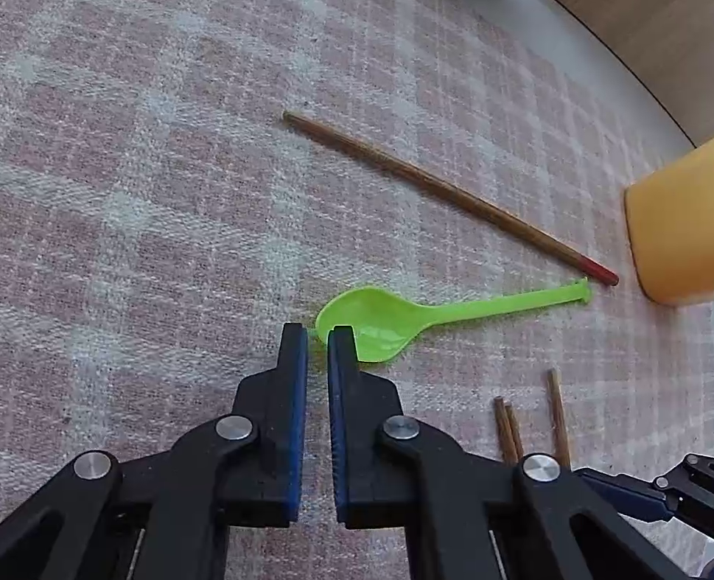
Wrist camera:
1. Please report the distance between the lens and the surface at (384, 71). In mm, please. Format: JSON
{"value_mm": 184}
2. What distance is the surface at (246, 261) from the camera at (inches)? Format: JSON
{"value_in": 5.3}
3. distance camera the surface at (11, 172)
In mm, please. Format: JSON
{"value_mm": 98}
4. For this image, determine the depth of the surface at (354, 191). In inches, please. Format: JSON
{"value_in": 6.4}
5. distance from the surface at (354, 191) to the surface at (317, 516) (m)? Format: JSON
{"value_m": 0.112}
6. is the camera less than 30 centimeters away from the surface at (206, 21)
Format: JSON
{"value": true}
